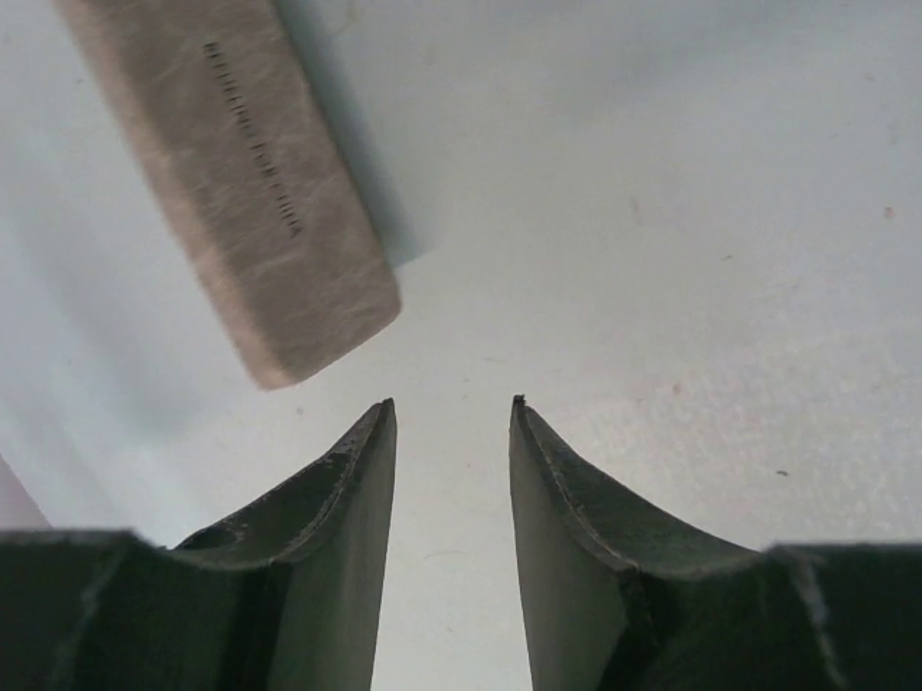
<question>Exercise: find the lateral displacement from the fingertips to the case. Answer in m. Roughly is fine.</question>
<answer>left 0.07 m</answer>
